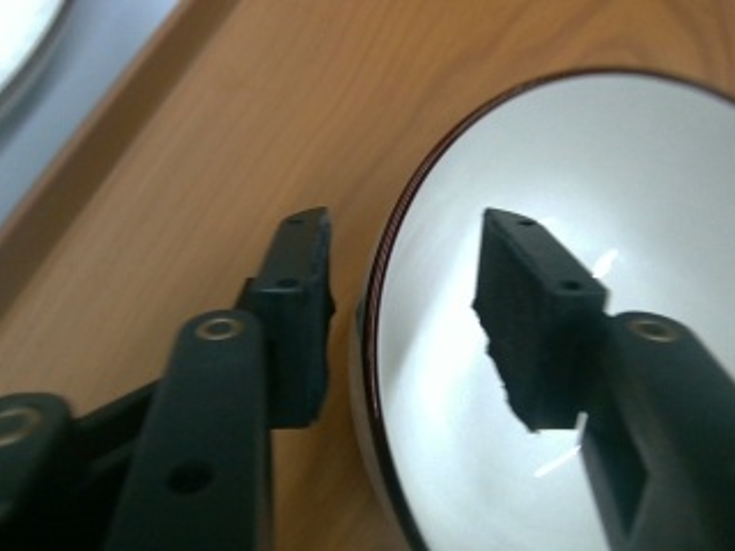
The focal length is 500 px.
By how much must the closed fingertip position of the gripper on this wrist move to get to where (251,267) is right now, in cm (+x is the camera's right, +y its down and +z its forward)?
(-3.8, 0.2, 3.3)

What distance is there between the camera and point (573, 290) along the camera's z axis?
7.3 cm

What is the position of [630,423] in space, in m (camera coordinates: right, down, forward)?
(0.032, 0.018, 0.060)

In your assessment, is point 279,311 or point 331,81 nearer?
point 279,311

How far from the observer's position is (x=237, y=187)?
14.4 cm

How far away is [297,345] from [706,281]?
0.121 metres

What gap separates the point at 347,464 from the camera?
13.5cm

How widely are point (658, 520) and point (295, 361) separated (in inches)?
2.19

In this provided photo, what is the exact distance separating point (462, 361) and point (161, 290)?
3.39 inches

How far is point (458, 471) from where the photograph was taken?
0.455 feet

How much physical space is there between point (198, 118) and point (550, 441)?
0.139 meters

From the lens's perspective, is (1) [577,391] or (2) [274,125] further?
(2) [274,125]

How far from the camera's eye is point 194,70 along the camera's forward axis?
0.148 meters

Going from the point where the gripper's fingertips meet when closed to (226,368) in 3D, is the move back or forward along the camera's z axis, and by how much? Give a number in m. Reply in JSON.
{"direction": "back", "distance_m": 0.039}

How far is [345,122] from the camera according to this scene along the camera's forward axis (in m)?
0.155

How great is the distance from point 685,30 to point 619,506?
0.202 metres

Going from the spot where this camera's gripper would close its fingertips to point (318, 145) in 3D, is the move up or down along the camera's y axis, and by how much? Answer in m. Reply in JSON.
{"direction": "up", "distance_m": 0.035}

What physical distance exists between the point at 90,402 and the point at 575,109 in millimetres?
140

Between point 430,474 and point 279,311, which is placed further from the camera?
point 430,474

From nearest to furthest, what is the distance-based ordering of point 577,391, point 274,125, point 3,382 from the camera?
1. point 577,391
2. point 3,382
3. point 274,125

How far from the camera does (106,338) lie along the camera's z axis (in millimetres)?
129

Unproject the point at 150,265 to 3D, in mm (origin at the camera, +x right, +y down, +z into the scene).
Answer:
(-59, -3, 135)

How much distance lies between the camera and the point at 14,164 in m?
0.134

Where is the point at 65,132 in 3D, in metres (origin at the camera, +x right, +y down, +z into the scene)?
(-0.084, -0.040, 0.139)

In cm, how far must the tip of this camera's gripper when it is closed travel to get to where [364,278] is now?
4.0

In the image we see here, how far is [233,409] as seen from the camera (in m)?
0.062

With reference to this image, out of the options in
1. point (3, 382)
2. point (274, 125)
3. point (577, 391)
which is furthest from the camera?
point (274, 125)
